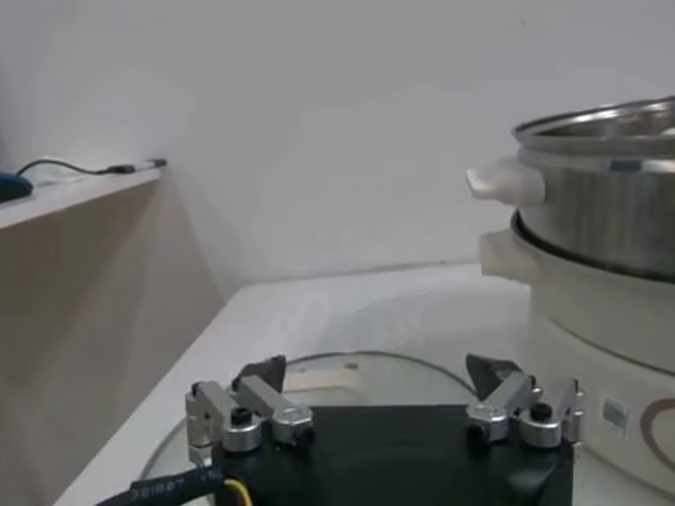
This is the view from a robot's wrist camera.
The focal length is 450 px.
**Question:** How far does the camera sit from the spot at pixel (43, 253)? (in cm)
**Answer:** Approximately 79.0 centimetres.

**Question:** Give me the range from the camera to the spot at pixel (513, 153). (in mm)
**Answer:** Estimated at 632 millimetres.

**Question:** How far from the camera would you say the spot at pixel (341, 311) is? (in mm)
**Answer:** 598 millimetres or so.

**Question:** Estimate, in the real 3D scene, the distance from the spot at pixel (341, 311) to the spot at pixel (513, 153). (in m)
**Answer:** Looks like 0.329 metres.

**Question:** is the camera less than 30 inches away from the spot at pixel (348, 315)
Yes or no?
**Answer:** yes

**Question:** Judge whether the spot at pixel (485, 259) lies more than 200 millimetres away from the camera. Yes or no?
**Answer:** yes

